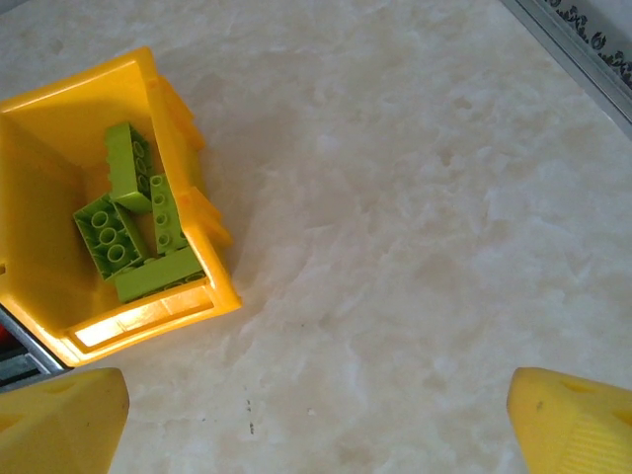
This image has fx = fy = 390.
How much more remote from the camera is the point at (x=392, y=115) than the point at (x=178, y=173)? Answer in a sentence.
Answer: The point at (x=392, y=115) is more remote from the camera than the point at (x=178, y=173) by 3.1 inches.
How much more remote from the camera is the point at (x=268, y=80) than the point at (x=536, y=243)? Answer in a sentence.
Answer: The point at (x=268, y=80) is more remote from the camera than the point at (x=536, y=243) by 2.9 inches.
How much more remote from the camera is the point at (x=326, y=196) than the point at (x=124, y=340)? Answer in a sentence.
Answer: The point at (x=326, y=196) is more remote from the camera than the point at (x=124, y=340) by 1.8 inches.
